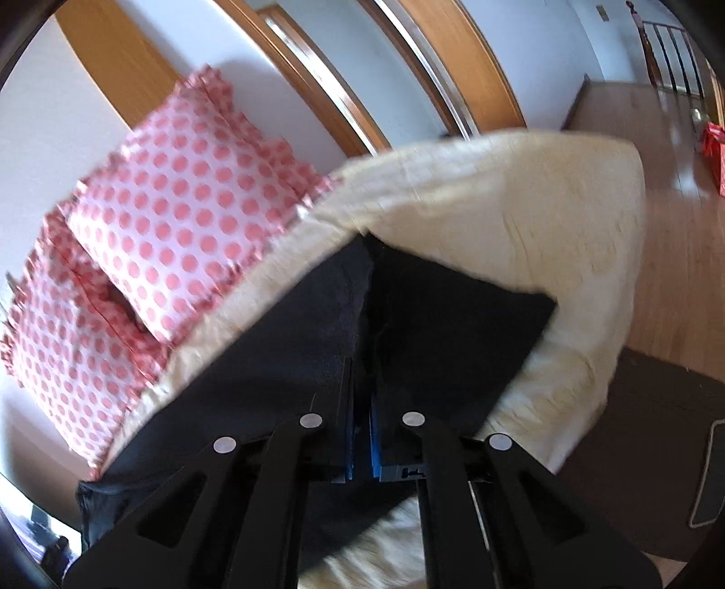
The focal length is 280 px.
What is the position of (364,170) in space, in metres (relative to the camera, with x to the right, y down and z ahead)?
(0.005, -0.193, 0.405)

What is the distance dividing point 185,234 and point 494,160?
1.396 ft

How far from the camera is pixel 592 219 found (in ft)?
0.393

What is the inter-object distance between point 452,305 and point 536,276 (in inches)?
1.93

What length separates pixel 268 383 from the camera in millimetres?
167

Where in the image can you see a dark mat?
(657, 431)

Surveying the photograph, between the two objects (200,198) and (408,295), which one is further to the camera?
(200,198)

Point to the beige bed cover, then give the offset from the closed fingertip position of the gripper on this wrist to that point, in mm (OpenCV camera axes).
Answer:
[521,218], offset (104, -87, 28)

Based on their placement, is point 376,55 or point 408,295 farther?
point 376,55

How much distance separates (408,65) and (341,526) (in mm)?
3055

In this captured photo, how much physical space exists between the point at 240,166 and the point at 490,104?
4.381ft

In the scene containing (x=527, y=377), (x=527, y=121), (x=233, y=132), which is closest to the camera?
(x=527, y=377)

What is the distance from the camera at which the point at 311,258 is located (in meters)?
0.295

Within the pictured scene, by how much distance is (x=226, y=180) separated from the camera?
0.379 metres

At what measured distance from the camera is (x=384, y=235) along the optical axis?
239 mm

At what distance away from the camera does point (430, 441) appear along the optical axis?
66 mm

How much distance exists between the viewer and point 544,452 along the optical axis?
2.92 inches

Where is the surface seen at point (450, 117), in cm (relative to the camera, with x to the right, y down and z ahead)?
(88.5, -175.6, 226.6)

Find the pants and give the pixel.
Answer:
[281, 340]

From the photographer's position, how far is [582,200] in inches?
5.19
